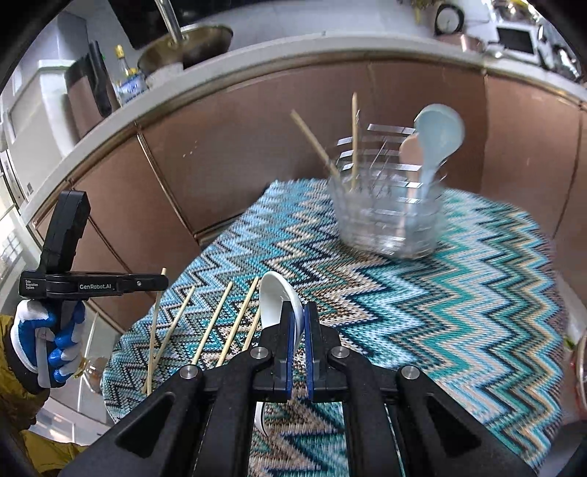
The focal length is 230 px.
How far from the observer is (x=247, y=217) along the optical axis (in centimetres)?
45.4

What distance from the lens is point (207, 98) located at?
1.213ft

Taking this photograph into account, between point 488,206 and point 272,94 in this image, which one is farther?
point 272,94

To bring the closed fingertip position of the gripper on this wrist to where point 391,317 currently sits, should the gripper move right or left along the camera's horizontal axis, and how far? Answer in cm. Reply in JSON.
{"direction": "right", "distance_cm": 9.8}

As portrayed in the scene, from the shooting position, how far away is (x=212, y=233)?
0.567 meters

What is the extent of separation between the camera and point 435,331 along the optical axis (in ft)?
0.628

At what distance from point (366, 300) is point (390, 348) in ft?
0.214

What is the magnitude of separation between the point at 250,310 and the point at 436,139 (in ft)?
0.952

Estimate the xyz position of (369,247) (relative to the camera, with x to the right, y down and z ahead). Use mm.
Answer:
(93, -3, 287)

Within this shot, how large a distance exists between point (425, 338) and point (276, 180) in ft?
1.547

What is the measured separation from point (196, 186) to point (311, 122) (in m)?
0.312

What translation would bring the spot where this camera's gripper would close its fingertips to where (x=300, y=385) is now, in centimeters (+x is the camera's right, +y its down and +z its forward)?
(0.0, 9.5, 6.1)

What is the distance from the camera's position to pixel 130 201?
0.437m

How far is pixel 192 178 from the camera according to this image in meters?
0.468

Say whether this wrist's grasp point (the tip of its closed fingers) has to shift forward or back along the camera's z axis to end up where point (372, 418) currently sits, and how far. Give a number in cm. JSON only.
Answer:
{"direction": "back", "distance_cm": 8.8}

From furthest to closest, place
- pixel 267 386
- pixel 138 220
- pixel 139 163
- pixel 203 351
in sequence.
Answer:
pixel 138 220, pixel 139 163, pixel 203 351, pixel 267 386

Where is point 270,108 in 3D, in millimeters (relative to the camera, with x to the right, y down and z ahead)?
(-62, -312, 426)

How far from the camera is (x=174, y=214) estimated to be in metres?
0.500

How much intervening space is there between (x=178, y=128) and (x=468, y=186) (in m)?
1.073

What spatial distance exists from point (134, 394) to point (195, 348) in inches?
5.20

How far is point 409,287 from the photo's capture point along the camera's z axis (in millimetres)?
240

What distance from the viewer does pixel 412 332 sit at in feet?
0.655

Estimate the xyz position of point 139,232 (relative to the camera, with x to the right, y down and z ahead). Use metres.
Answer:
(-0.423, -0.045, 0.492)

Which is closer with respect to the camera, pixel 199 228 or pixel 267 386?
pixel 267 386

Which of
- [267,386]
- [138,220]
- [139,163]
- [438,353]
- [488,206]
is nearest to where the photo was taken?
[267,386]

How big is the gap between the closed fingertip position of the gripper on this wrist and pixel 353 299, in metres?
0.138
